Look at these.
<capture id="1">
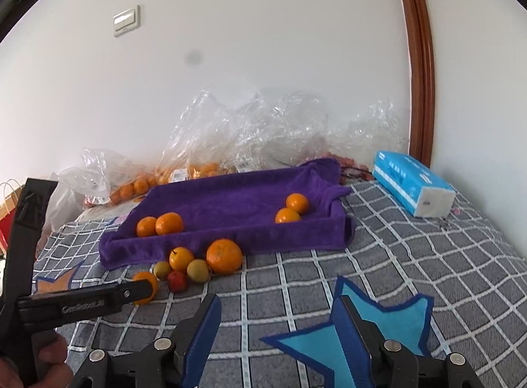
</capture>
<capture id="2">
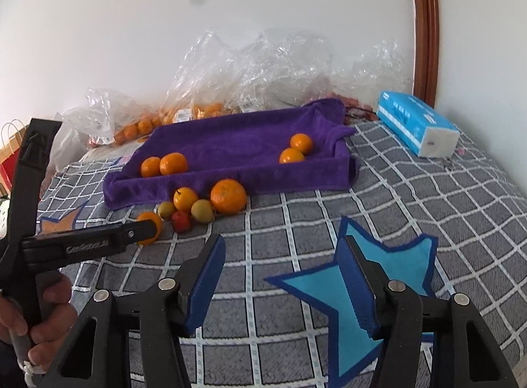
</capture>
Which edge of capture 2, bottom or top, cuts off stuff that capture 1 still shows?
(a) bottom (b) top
(b)
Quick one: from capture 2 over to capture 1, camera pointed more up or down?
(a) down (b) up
(b)
